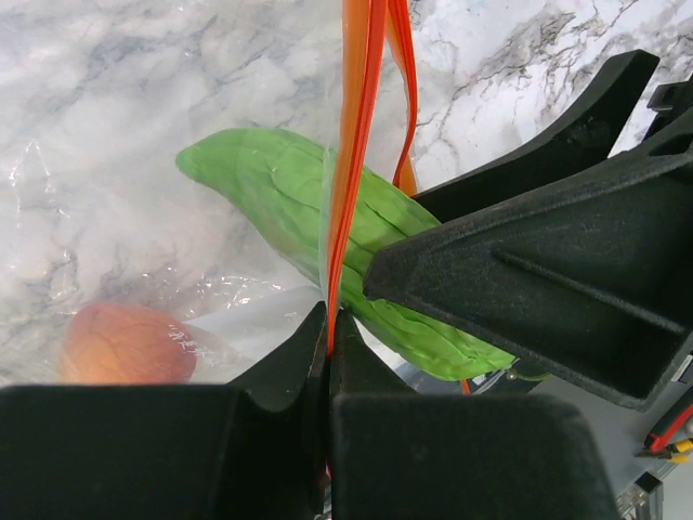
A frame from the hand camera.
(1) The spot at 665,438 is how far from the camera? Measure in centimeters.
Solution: 66.8
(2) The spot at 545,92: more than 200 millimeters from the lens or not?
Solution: Yes
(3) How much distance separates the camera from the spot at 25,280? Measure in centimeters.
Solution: 23.8
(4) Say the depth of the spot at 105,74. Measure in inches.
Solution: 8.8
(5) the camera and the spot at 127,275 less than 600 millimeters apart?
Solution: Yes
